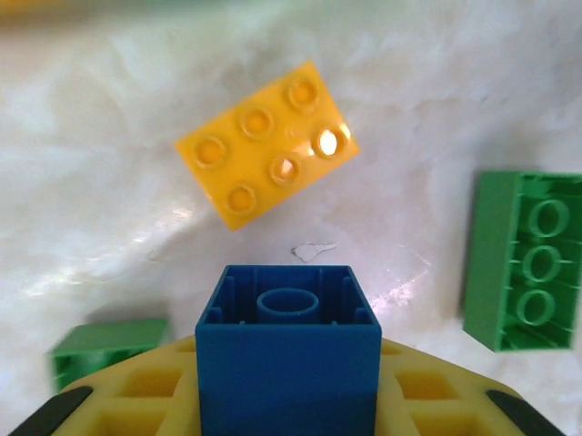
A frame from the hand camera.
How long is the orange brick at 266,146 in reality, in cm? 4.7 cm.
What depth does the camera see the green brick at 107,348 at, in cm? 10.5 cm.
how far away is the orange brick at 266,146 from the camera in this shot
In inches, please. 4.2 in.
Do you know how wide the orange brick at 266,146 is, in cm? 3.1 cm.
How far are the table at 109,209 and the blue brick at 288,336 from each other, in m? 0.095 m.
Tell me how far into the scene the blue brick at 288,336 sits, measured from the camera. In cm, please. 5.1 cm.
